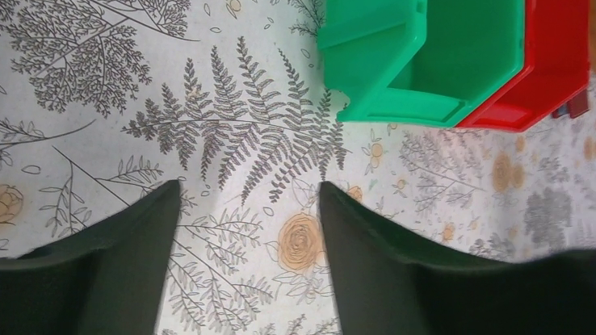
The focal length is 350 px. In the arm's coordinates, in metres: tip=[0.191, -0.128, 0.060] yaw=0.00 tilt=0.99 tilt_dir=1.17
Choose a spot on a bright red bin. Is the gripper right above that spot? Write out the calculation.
Bright red bin: at (551, 78)
Where the gripper would land: (199, 178)
Offset right in the picture ≈ 0.313 m
Offset up in the picture ≈ 0.081 m
Picture right, in the arm's axes = (cos(yaw), sin(yaw)) = (cos(0.00), sin(0.00)) = (1.000, 0.000)
Picture up, in the arm's axes = (-sin(yaw), cos(yaw)) = (0.000, 1.000)
Move = offset right × picture right + offset up × picture up = 0.313 × (1.000, 0.000) + 0.081 × (0.000, 1.000) = (0.313, 0.081) m
Target = tip + move = (0.191, -0.128) + (0.313, 0.081) = (0.504, -0.047) m
Length of the move = √(0.313² + 0.081²) = 0.323 m
Lined up (within 0.02 m)? 0.323 ≥ 0.02, so no
